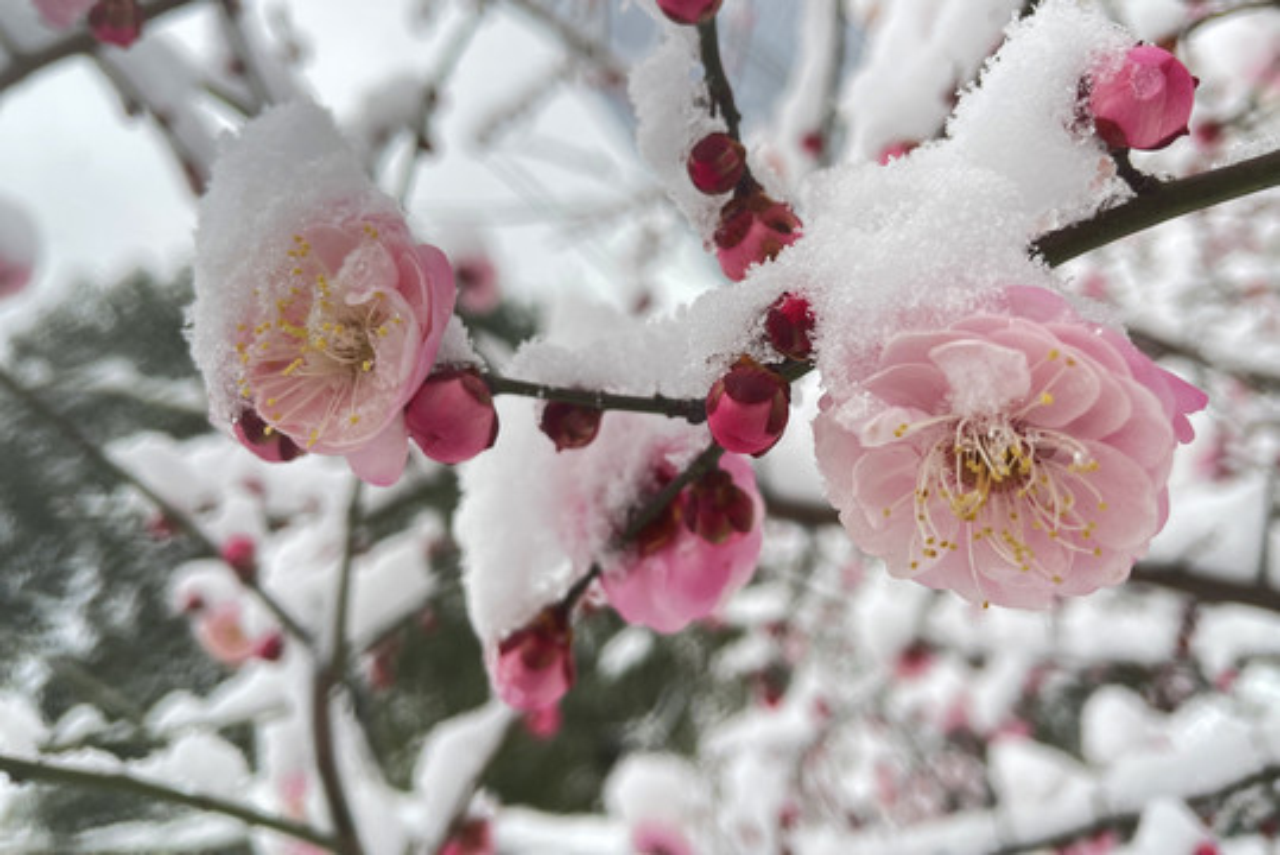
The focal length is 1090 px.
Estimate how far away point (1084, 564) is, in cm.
8.2
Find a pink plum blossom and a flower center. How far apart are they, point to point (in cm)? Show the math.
Pink plum blossom: pixel (1010, 454), depth: about 8.4 cm
Flower center: pixel (1003, 492), depth: about 8.5 cm
Offset across the image: about 0.3 cm
Depth offset = 8.5 - 8.4 = 0.1 cm
Straight-line distance = sqrt(offset across the image^2 + depth offset^2) = sqrt(0.3^2 + 0.1^2) = 0.3 cm
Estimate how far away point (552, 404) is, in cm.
9.1
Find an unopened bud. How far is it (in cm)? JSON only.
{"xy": [749, 407], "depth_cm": 7.7}
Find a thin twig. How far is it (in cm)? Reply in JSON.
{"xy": [602, 400], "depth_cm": 8.8}
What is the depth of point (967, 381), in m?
0.07
